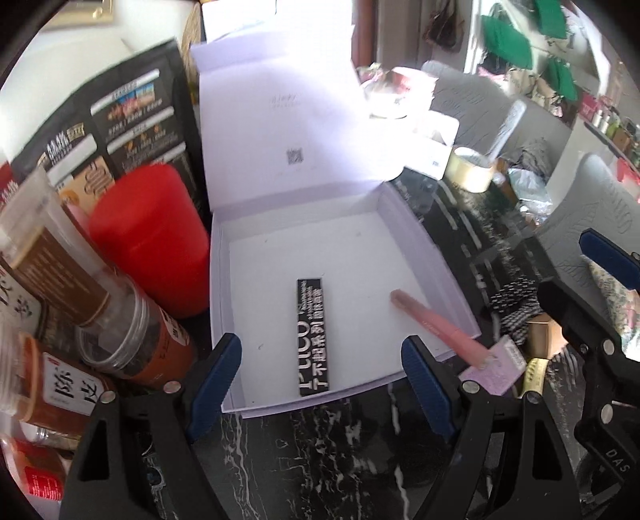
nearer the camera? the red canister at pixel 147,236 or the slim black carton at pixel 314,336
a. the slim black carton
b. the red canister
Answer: b
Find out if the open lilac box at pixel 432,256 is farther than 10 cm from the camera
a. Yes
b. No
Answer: a
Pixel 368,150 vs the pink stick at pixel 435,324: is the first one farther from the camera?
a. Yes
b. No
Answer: a
